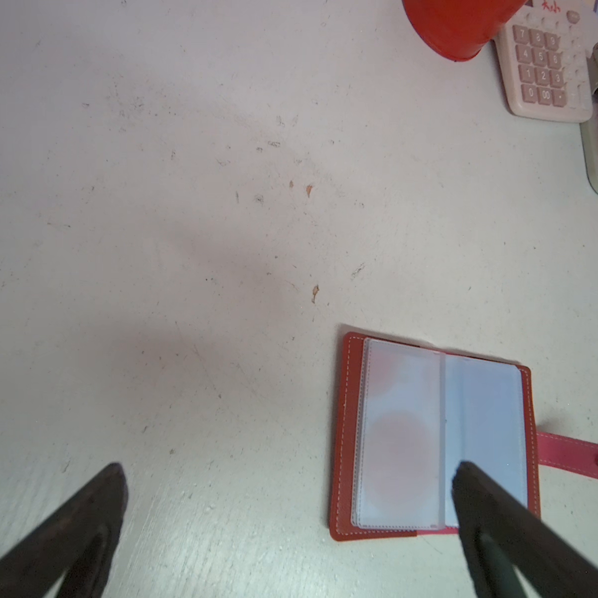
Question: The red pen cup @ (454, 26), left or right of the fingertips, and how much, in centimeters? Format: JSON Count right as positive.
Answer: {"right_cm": 13.7}

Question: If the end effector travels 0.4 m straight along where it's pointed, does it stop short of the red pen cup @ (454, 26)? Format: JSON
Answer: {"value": false}

